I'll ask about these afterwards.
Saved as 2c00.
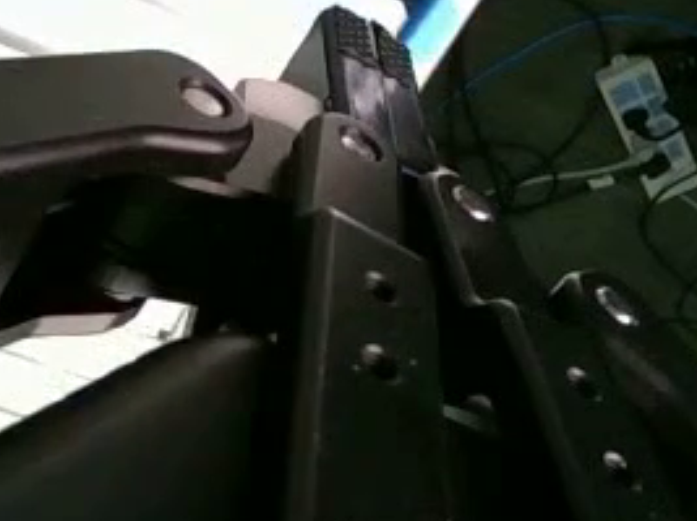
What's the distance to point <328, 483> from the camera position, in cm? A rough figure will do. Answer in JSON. {"value_cm": 7}
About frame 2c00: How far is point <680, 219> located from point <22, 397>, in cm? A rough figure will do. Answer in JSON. {"value_cm": 121}
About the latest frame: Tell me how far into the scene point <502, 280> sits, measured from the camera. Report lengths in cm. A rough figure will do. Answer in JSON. {"value_cm": 12}
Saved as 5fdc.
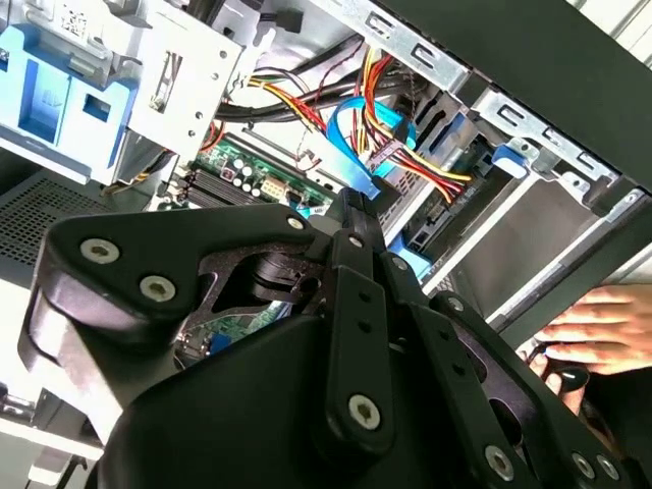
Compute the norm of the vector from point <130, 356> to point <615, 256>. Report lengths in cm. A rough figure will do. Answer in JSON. {"value_cm": 23}
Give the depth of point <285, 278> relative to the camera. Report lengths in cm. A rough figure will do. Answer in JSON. {"value_cm": 12}
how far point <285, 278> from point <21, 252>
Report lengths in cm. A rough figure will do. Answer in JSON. {"value_cm": 26}
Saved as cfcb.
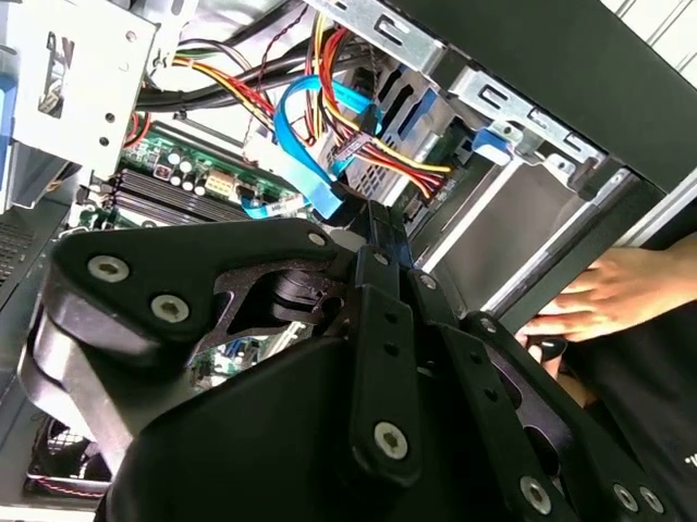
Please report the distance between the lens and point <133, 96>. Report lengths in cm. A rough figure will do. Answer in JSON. {"value_cm": 15}
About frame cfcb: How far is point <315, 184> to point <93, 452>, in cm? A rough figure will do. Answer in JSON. {"value_cm": 33}
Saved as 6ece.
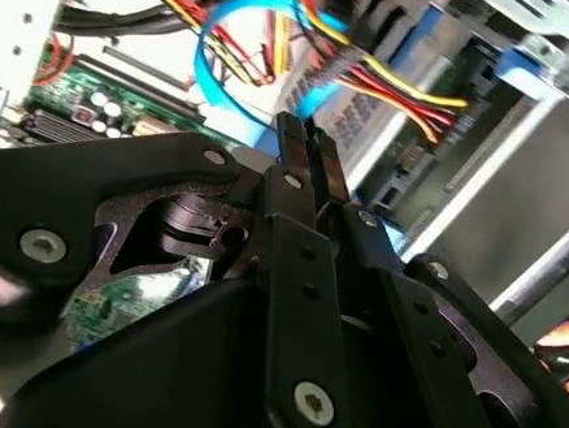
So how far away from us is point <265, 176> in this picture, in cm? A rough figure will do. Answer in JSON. {"value_cm": 12}
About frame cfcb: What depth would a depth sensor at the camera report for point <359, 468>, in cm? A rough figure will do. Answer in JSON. {"value_cm": 6}
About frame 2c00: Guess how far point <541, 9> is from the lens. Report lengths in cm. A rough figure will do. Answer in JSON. {"value_cm": 130}
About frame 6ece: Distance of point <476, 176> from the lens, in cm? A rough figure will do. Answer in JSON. {"value_cm": 20}
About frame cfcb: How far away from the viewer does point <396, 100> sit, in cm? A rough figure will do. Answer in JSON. {"value_cm": 25}
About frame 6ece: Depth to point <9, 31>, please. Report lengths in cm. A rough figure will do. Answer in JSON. {"value_cm": 14}
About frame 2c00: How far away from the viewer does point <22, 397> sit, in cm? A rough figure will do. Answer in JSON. {"value_cm": 50}
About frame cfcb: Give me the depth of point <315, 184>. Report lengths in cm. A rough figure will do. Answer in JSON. {"value_cm": 15}
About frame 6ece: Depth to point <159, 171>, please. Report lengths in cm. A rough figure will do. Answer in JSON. {"value_cm": 10}
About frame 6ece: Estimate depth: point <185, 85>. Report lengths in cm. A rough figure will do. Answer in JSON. {"value_cm": 31}
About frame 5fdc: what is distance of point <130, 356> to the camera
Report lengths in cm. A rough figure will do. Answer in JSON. {"value_cm": 7}
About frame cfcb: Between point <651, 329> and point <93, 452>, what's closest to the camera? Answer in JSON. {"value": "point <93, 452>"}
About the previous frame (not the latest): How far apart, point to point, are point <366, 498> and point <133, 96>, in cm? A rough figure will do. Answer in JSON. {"value_cm": 15}
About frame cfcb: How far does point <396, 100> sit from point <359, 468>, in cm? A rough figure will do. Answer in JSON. {"value_cm": 23}
